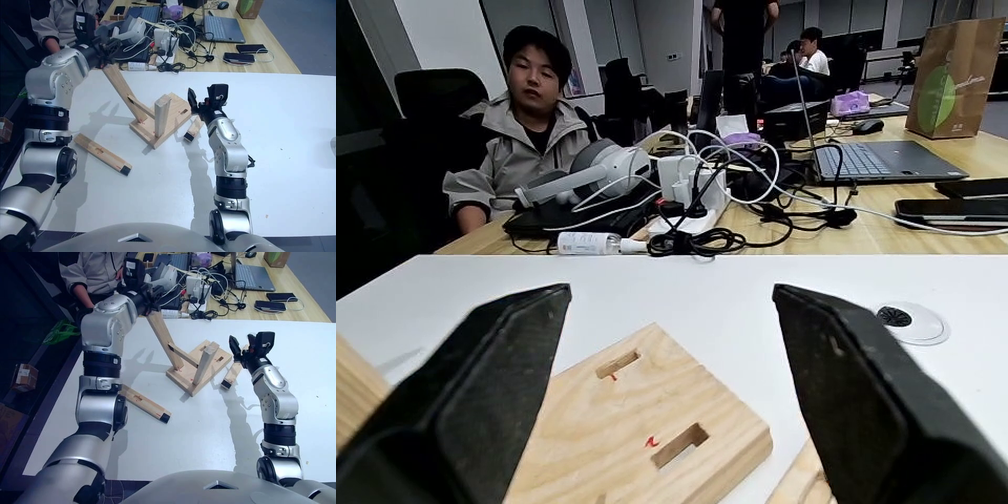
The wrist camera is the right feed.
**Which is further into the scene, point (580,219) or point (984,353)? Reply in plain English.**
It would be point (580,219).

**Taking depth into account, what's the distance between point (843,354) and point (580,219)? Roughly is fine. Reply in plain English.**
That's roughly 23 inches.

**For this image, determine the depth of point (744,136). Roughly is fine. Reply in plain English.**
Roughly 38 inches from the viewpoint.

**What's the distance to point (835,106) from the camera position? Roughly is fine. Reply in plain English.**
About 52 inches.

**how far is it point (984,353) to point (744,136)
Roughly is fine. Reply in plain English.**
Close to 34 inches.

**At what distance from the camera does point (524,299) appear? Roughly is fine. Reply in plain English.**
The depth is 3 inches.

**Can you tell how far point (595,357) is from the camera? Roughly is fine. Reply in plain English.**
Roughly 11 inches from the viewpoint.

